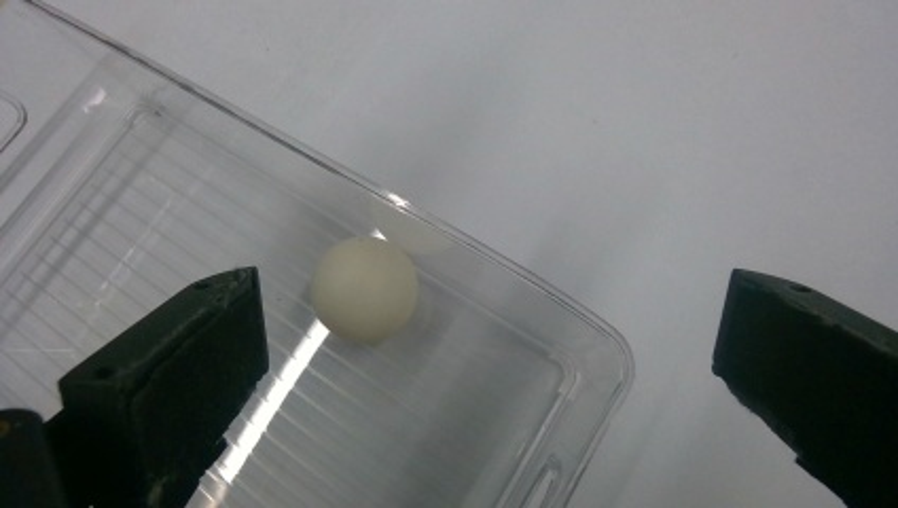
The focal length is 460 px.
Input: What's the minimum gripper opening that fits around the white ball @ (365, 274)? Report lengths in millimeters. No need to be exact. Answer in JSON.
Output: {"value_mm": 44}
